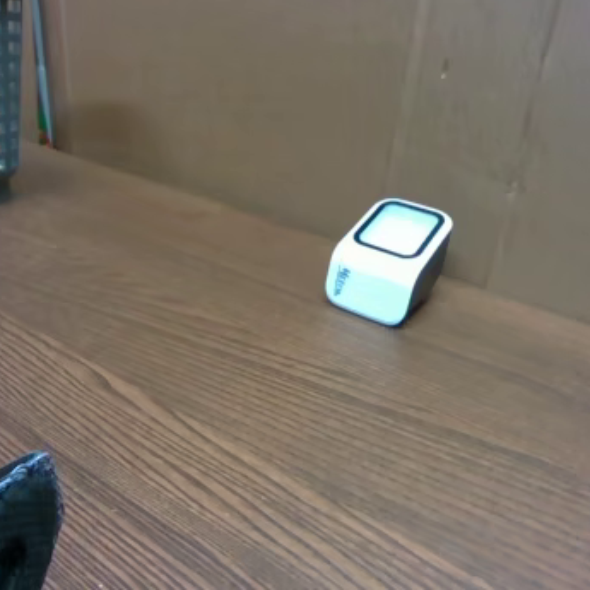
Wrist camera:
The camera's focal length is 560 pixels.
**Question:** How far does the scanner at (389, 260) sit from the gripper fingertips? I need it in inches. Format: JSON
**Answer:** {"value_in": 17.3}

